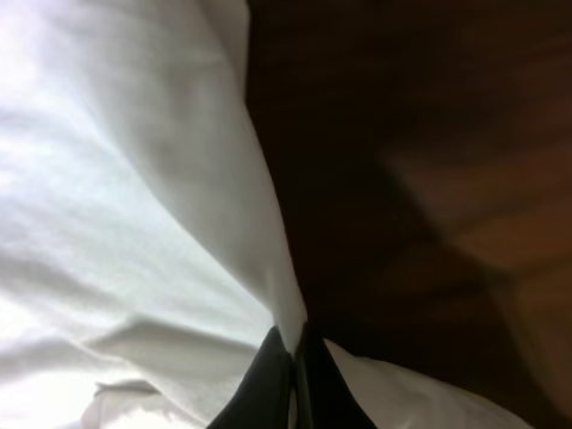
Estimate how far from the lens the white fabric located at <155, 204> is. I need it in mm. 140 mm
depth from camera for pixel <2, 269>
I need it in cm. 16.5 cm
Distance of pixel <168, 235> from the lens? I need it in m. 0.143 m
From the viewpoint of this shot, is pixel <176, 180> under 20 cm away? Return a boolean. true
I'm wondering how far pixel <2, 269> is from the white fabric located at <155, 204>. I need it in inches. 3.2 in
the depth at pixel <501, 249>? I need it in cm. 12.9 cm
